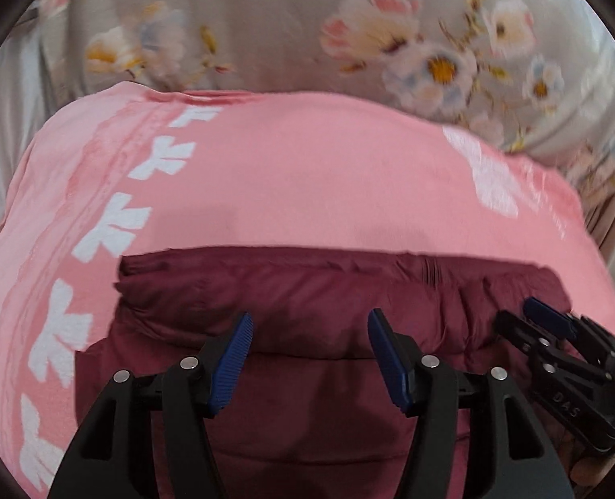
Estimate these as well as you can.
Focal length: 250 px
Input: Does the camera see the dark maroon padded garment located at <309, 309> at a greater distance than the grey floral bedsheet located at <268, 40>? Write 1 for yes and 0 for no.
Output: 0
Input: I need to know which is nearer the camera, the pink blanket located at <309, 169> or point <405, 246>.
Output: point <405, 246>
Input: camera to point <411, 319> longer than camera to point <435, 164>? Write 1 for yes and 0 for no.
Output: 0
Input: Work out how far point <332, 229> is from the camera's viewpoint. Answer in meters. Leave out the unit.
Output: 0.269
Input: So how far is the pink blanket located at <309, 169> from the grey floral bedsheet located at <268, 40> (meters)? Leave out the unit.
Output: 0.285
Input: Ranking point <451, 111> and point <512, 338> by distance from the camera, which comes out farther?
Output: point <451, 111>
